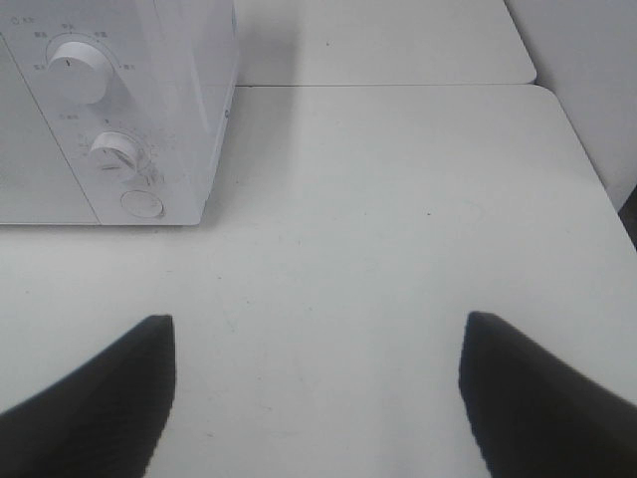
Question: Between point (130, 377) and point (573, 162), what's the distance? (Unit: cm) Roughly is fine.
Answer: roughly 55 cm

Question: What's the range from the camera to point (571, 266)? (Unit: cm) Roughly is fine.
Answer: Around 45 cm.

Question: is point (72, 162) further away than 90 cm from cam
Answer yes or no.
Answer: No.

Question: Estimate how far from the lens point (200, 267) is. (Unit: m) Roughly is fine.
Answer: 0.45 m.

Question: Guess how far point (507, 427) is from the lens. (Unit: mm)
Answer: Looks like 98 mm.

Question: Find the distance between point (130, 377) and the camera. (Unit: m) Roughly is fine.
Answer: 0.09 m or so.

